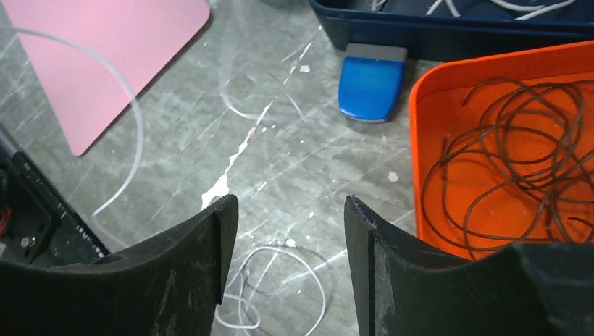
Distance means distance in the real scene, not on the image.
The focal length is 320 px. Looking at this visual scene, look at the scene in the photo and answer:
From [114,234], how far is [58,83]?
0.635 feet

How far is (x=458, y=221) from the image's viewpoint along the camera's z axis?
0.207 m

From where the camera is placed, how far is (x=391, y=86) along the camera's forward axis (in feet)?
0.693

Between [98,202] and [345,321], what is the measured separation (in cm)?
27.1

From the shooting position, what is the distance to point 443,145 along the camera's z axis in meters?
0.213

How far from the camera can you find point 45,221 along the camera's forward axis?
1.111ft

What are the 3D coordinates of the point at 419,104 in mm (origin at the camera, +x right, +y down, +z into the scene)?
(87, -45, 221)

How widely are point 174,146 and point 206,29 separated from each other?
0.376 ft

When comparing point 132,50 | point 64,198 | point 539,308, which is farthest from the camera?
point 64,198

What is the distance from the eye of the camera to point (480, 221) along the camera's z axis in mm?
203

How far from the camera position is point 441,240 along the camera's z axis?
8.26 inches

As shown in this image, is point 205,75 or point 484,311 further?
point 205,75

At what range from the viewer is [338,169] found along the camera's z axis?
242 millimetres

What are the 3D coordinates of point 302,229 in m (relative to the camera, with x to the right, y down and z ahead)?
(0.004, 0.049, 0.249)

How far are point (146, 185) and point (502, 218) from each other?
299mm

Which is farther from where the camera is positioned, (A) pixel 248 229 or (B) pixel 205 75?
(B) pixel 205 75

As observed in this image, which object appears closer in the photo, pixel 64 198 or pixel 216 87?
pixel 216 87

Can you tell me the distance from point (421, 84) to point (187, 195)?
0.714 ft

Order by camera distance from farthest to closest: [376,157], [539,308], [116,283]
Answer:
[376,157], [116,283], [539,308]

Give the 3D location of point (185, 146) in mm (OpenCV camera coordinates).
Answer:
(-104, -20, 294)

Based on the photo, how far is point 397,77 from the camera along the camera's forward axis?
0.210m

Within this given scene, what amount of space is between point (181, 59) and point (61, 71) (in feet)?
0.556

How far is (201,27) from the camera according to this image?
0.291 m
